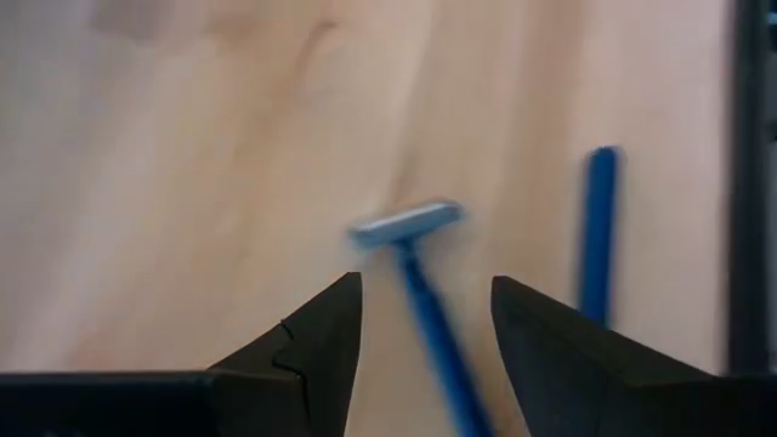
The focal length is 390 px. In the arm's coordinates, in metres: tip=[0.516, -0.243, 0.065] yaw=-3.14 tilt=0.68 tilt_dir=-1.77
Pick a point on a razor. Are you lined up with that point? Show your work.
Razor: pixel (418, 285)
Where the gripper would land, going straight down: (402, 306)
Offset right in the image ≈ 0.006 m
Offset up in the image ≈ 0.007 m
Image right, in the arm's axes = (cos(yaw), sin(yaw)) = (cos(-3.14), sin(-3.14)) = (-1.000, -0.002)
Image up, in the arm's axes = (-sin(yaw), cos(yaw)) = (0.002, -1.000)
Move = offset right × image right + offset up × image up = 0.006 × (-1.000, -0.002) + 0.007 × (0.002, -1.000) = (-0.006, -0.007) m
New position = tip + move = (0.516, -0.243) + (-0.006, -0.007) = (0.510, -0.250) m
Distance to move = √((-0.006)² + (-0.007)²) = 0.009 m
Lined up (within 0.02 m)? 0.009 < 0.02, so yes
